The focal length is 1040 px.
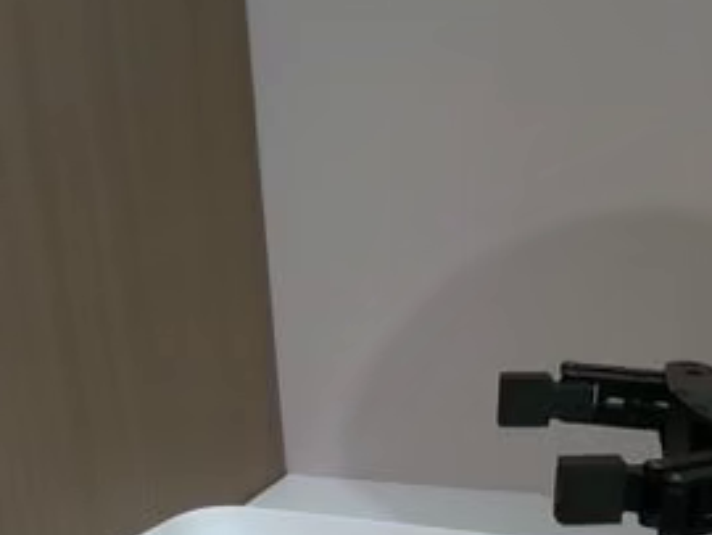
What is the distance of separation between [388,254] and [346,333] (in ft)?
0.29

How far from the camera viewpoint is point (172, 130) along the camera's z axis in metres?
0.88

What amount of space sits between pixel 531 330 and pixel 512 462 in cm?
12.5

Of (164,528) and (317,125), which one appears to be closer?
(164,528)

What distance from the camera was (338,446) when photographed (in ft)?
3.28

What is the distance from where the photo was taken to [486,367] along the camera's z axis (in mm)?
926

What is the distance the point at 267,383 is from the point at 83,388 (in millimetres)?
262

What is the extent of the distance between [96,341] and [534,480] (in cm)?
39.9

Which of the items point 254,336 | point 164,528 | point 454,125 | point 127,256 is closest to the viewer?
point 164,528

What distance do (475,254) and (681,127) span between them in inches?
8.13

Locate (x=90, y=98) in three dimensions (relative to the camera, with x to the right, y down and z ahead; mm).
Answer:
(-185, -117, 788)

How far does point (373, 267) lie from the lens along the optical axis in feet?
3.15

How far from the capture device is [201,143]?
913 mm

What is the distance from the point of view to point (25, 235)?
72.4cm

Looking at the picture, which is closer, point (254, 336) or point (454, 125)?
point (454, 125)

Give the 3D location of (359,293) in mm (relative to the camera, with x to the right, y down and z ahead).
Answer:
(5, 26, 969)

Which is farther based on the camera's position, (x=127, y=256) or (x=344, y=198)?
(x=344, y=198)

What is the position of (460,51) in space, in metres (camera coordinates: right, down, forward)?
(0.090, -0.180, 0.897)

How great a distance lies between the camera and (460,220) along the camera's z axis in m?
0.92

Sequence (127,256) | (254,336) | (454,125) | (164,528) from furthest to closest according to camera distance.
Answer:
(254,336)
(454,125)
(127,256)
(164,528)

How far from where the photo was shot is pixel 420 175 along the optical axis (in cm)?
92.8

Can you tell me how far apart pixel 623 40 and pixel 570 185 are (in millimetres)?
123

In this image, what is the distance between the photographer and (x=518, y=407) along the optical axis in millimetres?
353
